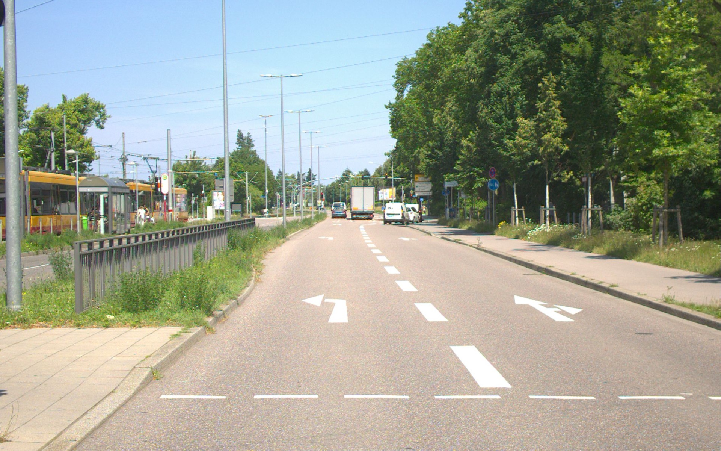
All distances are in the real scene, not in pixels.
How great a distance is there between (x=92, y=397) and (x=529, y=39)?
52.0 m

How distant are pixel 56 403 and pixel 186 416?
0.98 metres

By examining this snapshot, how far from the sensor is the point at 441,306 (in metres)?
19.0

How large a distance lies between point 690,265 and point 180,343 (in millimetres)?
16751

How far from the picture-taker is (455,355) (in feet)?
42.1

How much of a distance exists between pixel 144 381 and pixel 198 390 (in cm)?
44

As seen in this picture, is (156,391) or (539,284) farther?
(539,284)

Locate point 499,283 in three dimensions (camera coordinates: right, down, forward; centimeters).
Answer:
(274, 121, 2494)

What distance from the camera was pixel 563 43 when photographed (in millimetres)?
60025

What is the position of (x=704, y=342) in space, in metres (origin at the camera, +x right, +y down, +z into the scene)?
(3.80, 1.33, 14.11)

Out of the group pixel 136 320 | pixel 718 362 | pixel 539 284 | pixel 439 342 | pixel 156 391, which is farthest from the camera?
pixel 539 284

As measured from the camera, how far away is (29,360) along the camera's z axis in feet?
37.9

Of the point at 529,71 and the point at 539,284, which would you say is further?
the point at 529,71

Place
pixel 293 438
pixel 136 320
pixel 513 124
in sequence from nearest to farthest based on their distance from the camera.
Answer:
pixel 293 438, pixel 136 320, pixel 513 124

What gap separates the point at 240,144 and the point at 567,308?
24.4 metres

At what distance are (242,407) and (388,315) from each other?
325 inches

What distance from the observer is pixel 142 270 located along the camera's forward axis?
18.9 meters

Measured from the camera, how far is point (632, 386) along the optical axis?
10.8 metres

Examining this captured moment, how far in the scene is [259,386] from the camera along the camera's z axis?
34.9ft

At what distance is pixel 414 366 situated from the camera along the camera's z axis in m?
12.1

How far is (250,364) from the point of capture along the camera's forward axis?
12105 millimetres

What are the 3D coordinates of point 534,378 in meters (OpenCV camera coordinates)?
(1.54, 1.37, 11.23)
